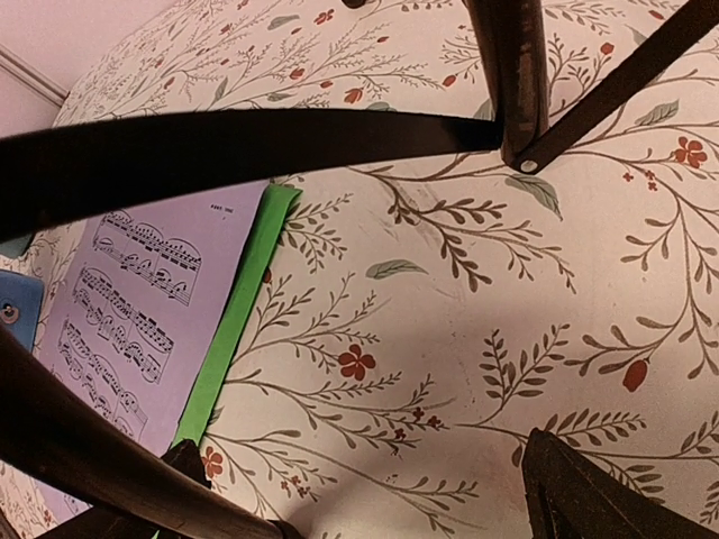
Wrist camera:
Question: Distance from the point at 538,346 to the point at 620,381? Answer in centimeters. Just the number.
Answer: 3.2

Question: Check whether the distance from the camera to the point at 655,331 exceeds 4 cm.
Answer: yes

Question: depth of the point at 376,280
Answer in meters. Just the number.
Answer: 0.151

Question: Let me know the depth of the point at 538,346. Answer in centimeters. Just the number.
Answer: 11.8

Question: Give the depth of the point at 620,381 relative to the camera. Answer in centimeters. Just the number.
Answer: 10.3

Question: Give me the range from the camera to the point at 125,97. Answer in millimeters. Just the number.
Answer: 353

